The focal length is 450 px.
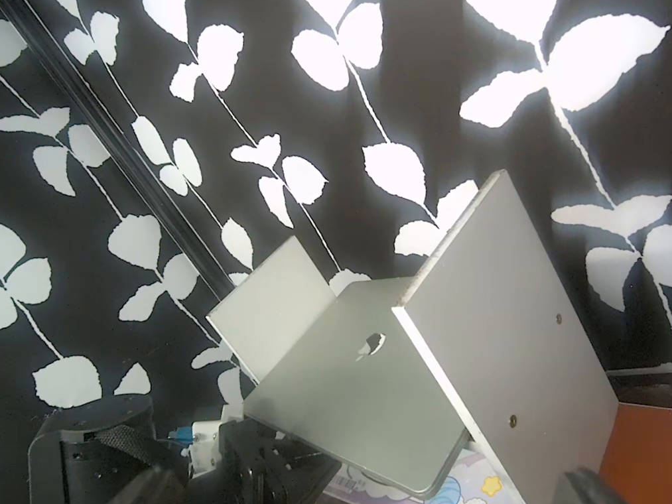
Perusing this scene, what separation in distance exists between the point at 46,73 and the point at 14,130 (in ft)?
0.401

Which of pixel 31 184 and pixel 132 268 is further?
pixel 132 268

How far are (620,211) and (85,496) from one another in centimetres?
52.0

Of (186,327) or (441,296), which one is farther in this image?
(186,327)

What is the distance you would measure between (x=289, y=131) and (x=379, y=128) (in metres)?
0.148

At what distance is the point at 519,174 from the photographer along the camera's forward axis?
0.499 metres

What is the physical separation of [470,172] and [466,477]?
310mm

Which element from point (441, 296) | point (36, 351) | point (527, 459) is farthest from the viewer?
point (36, 351)

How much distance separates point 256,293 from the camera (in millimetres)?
551

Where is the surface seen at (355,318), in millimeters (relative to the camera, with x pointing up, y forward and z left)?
(-73, 527, -24)

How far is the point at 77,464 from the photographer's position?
0.261 meters

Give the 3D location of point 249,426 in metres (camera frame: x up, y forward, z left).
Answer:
(-0.137, 0.386, 0.071)

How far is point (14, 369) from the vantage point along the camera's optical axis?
2.310ft

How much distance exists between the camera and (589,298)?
0.547 meters

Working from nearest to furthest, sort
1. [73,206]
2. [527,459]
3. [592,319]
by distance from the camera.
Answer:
[527,459] → [592,319] → [73,206]

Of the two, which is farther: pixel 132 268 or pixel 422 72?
pixel 132 268

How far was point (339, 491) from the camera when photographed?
0.521 meters

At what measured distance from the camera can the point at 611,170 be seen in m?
0.445

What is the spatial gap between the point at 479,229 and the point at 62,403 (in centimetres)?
72.4

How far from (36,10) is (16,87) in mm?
134

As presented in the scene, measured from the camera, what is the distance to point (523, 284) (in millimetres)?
326

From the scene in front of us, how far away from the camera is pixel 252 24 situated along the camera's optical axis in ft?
1.873

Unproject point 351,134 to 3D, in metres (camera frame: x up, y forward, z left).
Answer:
(0.145, 0.585, -0.022)
